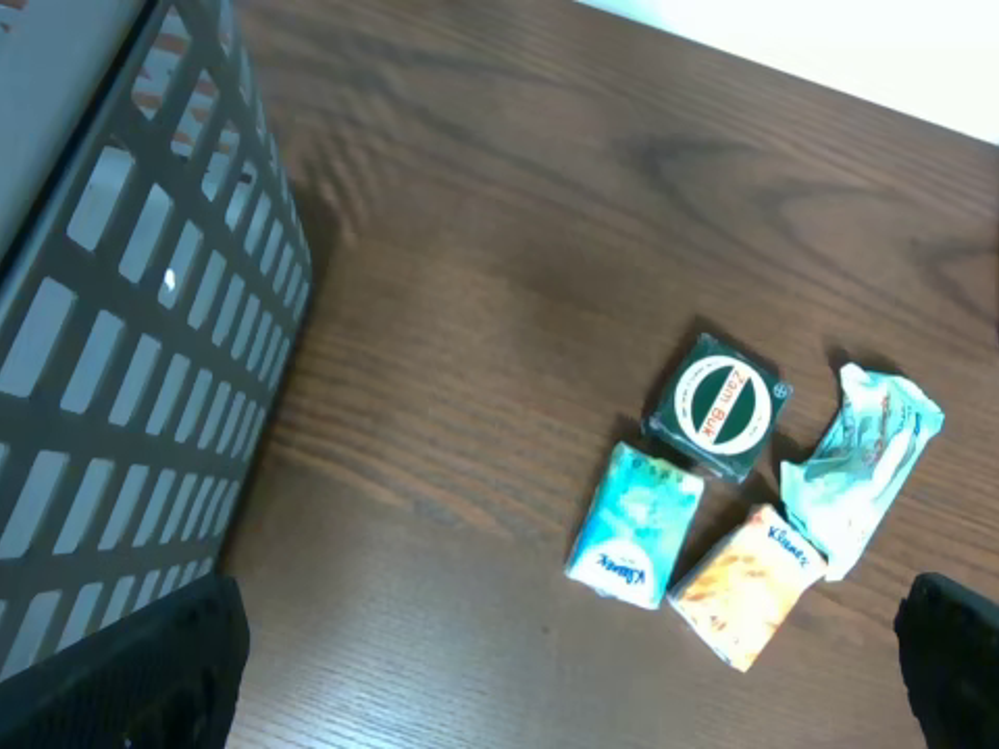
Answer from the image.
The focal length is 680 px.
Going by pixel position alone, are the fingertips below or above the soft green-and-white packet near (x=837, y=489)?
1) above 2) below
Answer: 2) below
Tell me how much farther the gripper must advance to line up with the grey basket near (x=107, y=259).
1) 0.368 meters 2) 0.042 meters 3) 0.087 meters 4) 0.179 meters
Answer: 3) 0.087 meters
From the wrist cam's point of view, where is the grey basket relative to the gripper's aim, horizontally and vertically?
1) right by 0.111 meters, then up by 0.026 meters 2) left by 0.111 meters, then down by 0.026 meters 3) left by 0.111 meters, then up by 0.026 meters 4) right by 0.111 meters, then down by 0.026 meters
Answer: 3) left by 0.111 meters, then up by 0.026 meters
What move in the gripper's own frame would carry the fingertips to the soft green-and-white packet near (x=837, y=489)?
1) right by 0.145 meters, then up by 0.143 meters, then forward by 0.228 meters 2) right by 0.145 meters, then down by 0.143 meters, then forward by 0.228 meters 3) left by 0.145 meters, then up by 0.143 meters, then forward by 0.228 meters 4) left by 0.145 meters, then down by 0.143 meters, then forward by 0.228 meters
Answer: 2) right by 0.145 meters, then down by 0.143 meters, then forward by 0.228 meters
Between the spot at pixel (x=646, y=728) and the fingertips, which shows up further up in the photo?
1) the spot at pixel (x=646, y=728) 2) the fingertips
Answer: 2) the fingertips
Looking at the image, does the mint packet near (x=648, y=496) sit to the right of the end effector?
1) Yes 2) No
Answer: 1) Yes
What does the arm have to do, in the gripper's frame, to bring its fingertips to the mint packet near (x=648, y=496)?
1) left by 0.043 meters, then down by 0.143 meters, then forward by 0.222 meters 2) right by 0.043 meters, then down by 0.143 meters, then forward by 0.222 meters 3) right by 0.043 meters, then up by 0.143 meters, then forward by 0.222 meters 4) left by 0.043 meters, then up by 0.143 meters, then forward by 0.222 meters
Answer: 2) right by 0.043 meters, then down by 0.143 meters, then forward by 0.222 meters
